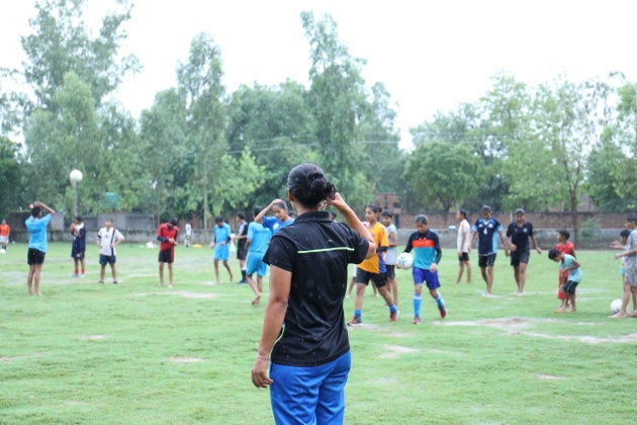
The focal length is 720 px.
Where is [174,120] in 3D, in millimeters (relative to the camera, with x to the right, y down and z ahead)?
(-10939, -6947, 54531)

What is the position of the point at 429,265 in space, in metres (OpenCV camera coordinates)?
(1.85, 0.89, 11.99)

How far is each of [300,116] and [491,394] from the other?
55655mm

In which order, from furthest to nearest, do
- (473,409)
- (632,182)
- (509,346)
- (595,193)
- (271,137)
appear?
(271,137)
(595,193)
(632,182)
(509,346)
(473,409)

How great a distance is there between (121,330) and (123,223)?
49198 millimetres

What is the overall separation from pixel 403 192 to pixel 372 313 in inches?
2409

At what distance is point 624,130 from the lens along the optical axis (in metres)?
42.1

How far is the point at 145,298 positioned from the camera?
1554 centimetres

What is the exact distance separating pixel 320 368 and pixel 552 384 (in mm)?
4512

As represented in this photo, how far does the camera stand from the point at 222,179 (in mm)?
53062

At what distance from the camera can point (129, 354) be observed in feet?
29.3

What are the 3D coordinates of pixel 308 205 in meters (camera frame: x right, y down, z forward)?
(-0.05, -0.04, 3.87)

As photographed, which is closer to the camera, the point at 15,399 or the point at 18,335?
the point at 15,399

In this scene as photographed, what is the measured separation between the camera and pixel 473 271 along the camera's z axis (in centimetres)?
2381

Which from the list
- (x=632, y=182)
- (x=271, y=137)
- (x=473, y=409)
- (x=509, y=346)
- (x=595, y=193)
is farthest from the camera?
(x=271, y=137)

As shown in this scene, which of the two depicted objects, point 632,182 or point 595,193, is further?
point 595,193

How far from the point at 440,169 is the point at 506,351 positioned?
51.0 meters

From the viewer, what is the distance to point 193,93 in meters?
50.5

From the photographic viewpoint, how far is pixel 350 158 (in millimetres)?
50969

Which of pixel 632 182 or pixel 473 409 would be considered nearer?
pixel 473 409

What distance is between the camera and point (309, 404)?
3.66m

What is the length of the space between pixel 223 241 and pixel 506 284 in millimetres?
7621

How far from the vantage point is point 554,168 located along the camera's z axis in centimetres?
4303
